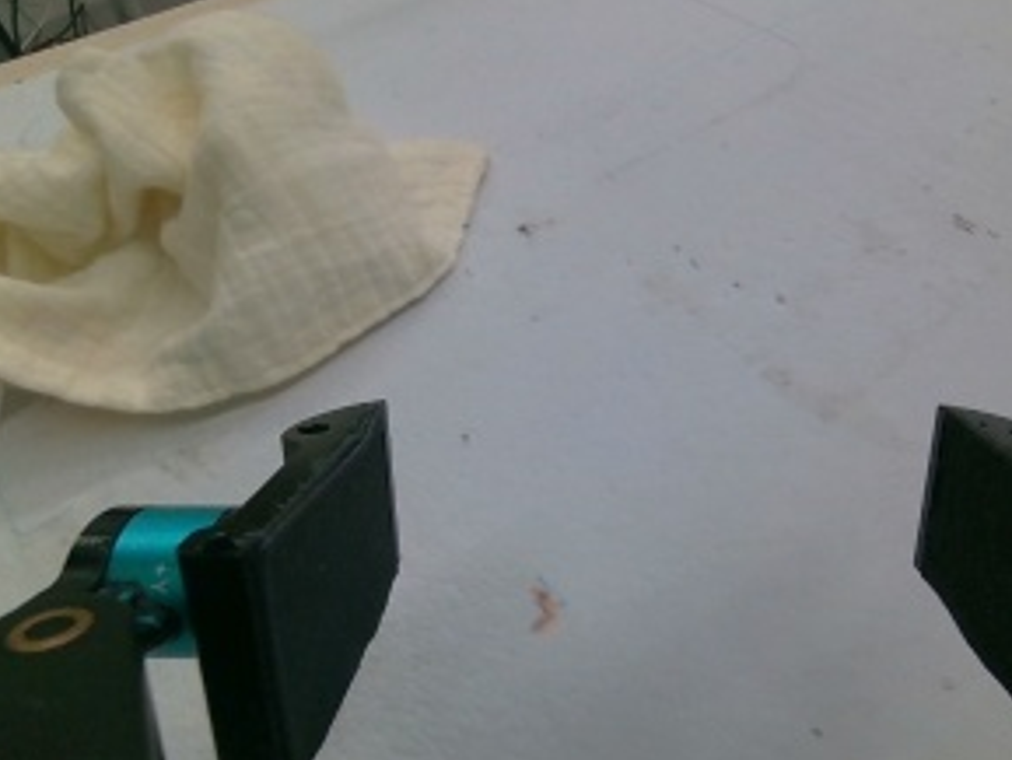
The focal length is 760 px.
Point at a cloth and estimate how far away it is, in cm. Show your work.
Position in the image: (173, 218)
Edge pixels: (57, 80), (261, 386)
Size in the image = √((261 - 57)² + (386 - 80)²) = 368 px
Actual size ≈ 9.5 cm
Distance = focal length × actual size / size in the image = 760 × 9.5 / 368 = 19.6 cm
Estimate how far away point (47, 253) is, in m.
0.21
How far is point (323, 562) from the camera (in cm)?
8.0
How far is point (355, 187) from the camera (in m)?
0.22
